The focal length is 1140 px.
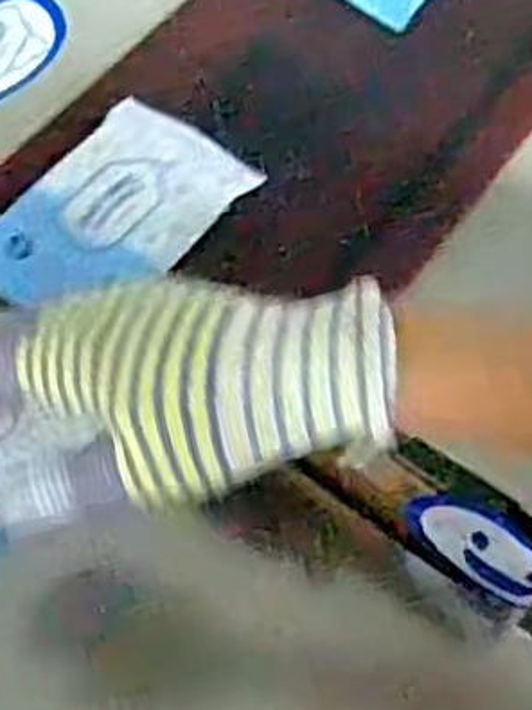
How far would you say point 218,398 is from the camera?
581mm

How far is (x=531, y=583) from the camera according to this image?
0.543 meters

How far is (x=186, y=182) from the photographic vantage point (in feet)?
1.851

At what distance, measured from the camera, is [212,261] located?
0.569m

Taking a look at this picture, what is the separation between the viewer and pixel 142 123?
0.589m

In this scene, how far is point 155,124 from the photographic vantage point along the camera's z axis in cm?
59.1

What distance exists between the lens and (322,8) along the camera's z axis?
26.21 inches

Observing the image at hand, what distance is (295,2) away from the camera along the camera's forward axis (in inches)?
26.21

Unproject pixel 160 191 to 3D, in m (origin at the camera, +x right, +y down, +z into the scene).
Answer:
(-0.052, -0.081, 0.557)

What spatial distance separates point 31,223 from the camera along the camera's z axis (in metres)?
0.541
